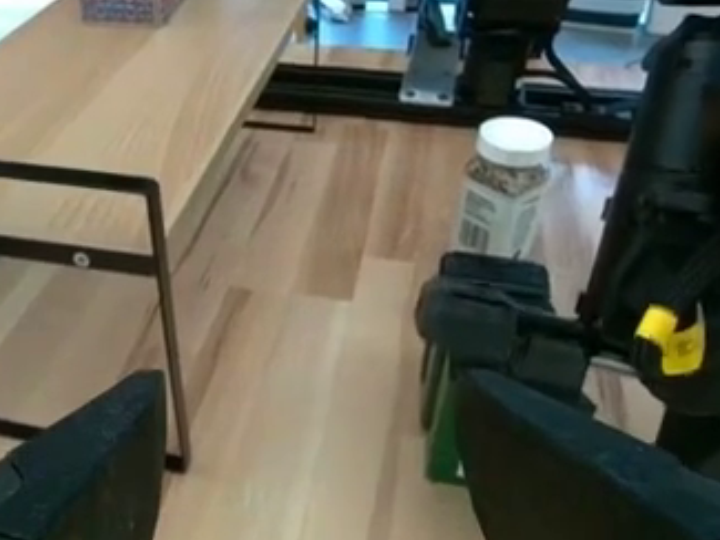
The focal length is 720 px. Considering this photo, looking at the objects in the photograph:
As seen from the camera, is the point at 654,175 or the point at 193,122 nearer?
the point at 654,175

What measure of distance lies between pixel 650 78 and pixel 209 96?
232 millimetres

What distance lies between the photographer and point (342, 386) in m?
0.441

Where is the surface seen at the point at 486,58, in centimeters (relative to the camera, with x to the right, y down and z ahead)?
(11.0, -19.3, 68.6)

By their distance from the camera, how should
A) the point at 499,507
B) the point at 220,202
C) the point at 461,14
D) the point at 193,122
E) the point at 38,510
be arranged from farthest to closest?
the point at 461,14 → the point at 220,202 → the point at 193,122 → the point at 499,507 → the point at 38,510

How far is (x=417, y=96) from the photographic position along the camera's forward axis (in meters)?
0.713

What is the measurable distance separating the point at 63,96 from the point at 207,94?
0.283 ft

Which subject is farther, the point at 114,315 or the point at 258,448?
the point at 114,315

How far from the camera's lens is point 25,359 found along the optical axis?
1.421 feet

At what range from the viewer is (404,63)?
80.4cm

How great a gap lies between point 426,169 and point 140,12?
0.934ft

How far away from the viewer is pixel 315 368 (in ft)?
1.479

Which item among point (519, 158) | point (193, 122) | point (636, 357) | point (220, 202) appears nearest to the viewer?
point (636, 357)

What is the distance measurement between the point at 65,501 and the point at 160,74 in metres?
0.416

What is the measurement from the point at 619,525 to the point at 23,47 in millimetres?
495

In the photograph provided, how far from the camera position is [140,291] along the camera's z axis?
1.621 ft

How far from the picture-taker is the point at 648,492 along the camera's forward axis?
70 mm

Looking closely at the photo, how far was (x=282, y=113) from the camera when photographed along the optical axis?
722 millimetres

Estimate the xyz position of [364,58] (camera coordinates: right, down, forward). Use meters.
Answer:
(0.001, -0.236, 0.815)

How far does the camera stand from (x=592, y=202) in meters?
0.629

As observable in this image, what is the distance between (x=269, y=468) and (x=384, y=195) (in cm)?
29.1

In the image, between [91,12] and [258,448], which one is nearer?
[258,448]

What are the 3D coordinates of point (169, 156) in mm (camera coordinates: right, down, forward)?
(-98, -59, 359)
